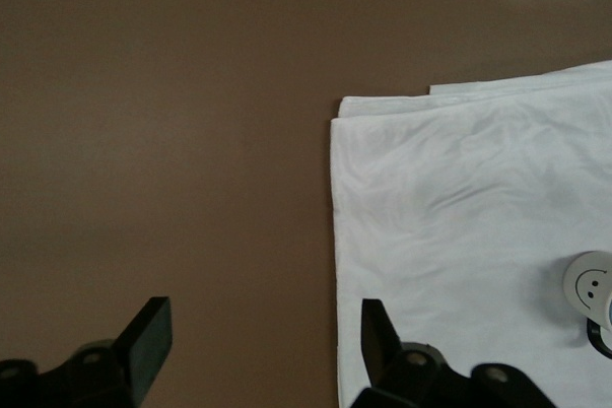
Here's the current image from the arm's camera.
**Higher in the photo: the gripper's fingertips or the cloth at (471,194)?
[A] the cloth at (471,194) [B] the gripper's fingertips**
A

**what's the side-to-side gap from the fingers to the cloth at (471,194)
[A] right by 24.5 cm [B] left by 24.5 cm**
A

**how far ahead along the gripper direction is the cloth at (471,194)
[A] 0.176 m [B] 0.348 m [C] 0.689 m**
B

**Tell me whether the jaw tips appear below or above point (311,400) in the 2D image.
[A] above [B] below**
A

